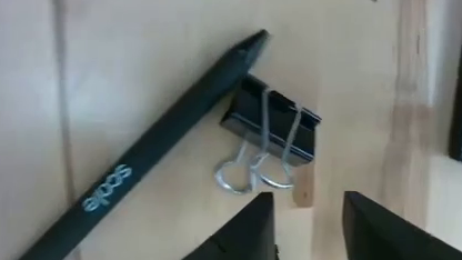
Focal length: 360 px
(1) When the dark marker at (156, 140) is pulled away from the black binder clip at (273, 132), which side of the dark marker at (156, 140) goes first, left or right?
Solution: left
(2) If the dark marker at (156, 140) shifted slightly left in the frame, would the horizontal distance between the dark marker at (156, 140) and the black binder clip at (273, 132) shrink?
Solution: no
